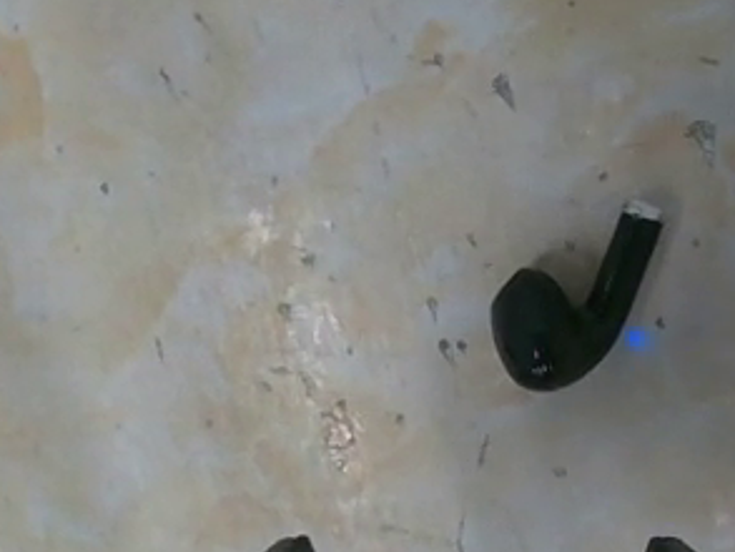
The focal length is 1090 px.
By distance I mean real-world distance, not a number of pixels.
What's the straight distance from the spot at pixel 543,513 over to the spot at pixel 189,332? Roughly is fine.
0.07 m.
How far away from the viewer does the spot at pixel 189,332 sit? Roughly is fine.
0.20 m.
The spot at pixel 319,217 and the spot at pixel 615,53: which is further from the camera?
The spot at pixel 319,217.
If I'm looking through this camera, how far away is the spot at pixel 706,528? Roughly is fine.
0.16 m.
